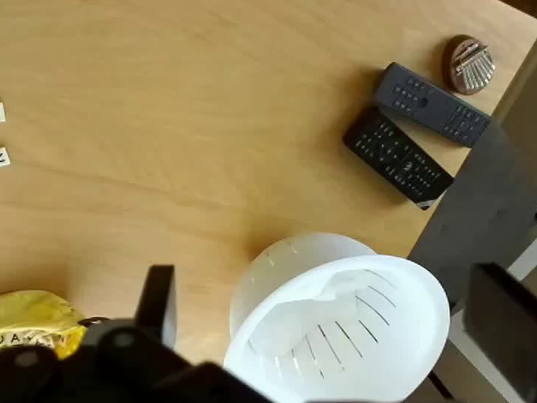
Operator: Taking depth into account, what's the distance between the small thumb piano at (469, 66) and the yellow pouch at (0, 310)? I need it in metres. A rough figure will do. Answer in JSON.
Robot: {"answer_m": 0.59}
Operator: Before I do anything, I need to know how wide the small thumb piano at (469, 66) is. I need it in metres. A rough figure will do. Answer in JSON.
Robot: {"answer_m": 0.06}
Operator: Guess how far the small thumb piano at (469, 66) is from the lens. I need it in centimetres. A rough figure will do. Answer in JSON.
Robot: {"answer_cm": 60}
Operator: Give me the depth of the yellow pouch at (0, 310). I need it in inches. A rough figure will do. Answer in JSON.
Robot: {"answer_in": 24}
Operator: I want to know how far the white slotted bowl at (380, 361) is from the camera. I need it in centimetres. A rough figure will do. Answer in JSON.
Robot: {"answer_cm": 67}
